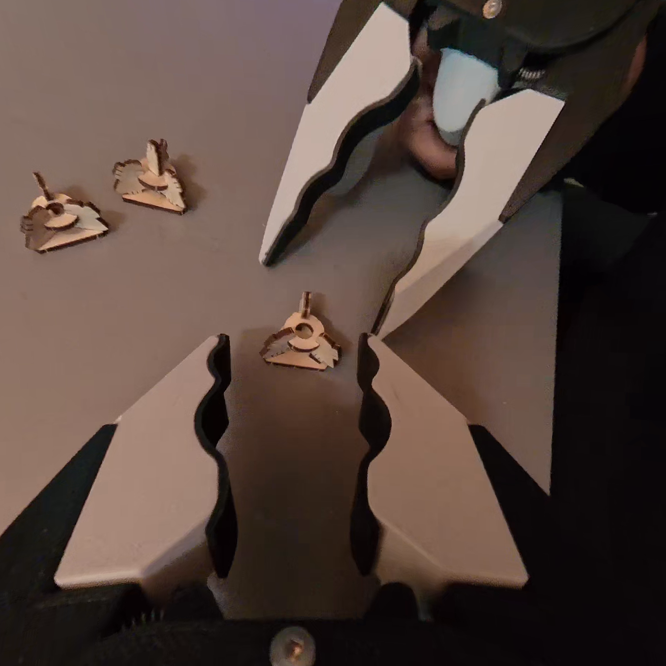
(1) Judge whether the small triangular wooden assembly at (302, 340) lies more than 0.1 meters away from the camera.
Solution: yes
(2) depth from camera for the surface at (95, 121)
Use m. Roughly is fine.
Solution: 0.20 meters
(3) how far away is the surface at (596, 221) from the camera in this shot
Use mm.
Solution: 358 millimeters
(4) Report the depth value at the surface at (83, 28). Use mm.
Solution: 226 millimeters
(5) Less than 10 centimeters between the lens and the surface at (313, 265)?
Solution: no
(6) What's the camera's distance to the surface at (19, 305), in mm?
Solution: 148 millimeters
